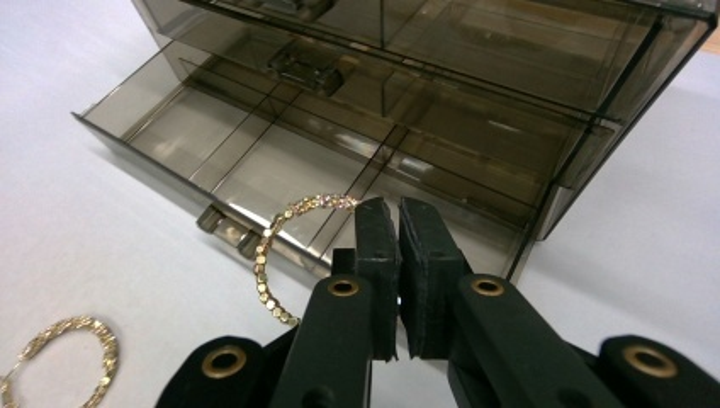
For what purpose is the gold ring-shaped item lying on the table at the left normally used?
Wearing as jewelry
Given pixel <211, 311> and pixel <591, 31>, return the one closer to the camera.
Pixel <591, 31>.
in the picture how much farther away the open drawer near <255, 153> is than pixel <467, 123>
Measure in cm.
6.8 cm.
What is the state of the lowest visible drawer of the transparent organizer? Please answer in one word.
Open
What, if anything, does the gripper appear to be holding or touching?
The gripper appears to be touching or holding a gold, beaded, ring-shaped piece of jewelry.
